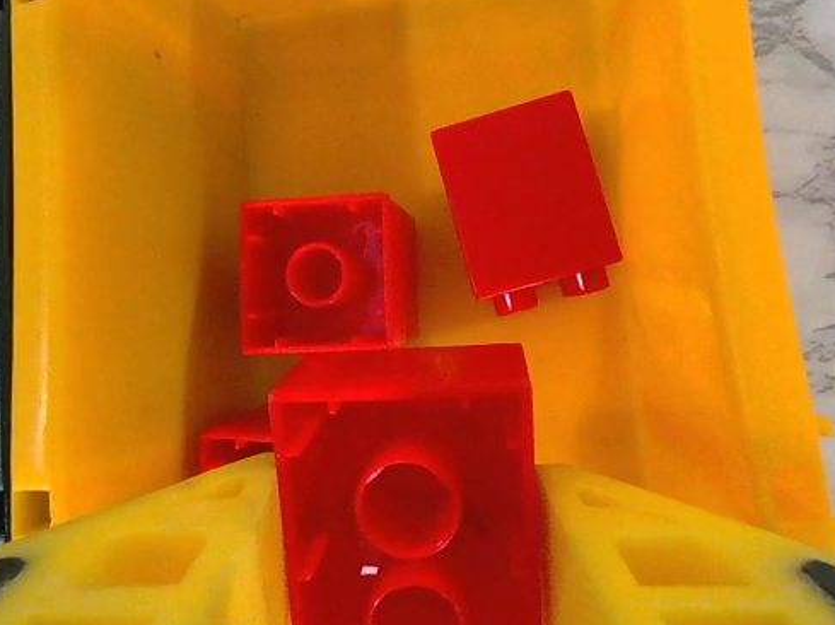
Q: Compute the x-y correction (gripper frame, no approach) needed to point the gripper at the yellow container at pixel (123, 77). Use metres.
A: The gripper should go 0.058 metres left and 0.045 metres up.
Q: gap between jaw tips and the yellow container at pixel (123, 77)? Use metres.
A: I'd put it at 0.097 metres.
